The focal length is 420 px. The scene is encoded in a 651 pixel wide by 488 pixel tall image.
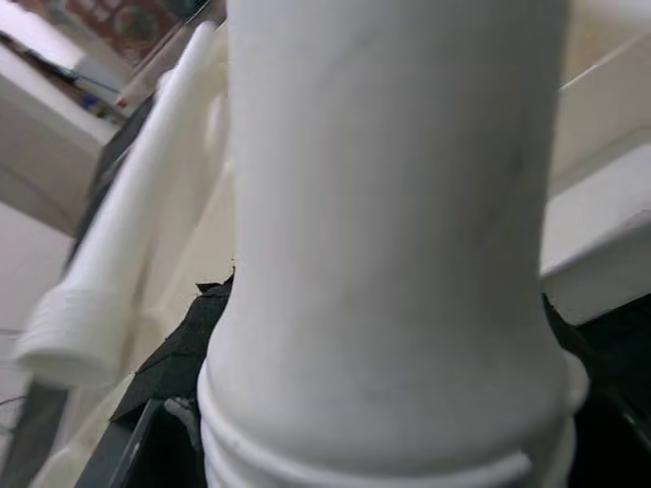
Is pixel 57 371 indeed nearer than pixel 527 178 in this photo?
No

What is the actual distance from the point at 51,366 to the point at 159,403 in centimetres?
16.4

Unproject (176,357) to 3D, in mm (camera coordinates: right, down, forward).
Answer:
(-26, 20, 72)

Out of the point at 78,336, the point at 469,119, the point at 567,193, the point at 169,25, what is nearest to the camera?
the point at 469,119

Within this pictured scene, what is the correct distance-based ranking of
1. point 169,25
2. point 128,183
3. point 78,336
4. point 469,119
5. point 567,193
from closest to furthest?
1. point 469,119
2. point 567,193
3. point 78,336
4. point 128,183
5. point 169,25

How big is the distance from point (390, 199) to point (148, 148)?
280 mm

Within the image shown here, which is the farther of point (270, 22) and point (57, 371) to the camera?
point (57, 371)

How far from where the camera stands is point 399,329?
0.056m

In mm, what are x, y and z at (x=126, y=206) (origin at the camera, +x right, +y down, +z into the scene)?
(-121, -22, 247)

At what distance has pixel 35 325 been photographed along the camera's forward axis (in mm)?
188

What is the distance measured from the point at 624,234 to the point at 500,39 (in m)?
0.071

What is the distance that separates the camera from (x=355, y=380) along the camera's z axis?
0.185 ft

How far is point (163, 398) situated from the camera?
0.210ft

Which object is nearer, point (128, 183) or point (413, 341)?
point (413, 341)

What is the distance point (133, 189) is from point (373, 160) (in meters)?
0.244

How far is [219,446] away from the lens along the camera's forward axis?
0.197 ft

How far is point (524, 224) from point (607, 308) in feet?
0.258

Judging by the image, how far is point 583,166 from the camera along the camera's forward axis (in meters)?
0.128

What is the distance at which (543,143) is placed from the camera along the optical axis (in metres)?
0.056

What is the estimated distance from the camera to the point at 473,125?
0.165 feet

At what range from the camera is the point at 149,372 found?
0.228ft

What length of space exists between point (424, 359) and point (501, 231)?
0.020m

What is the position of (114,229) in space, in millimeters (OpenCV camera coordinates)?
(-120, -8, 233)
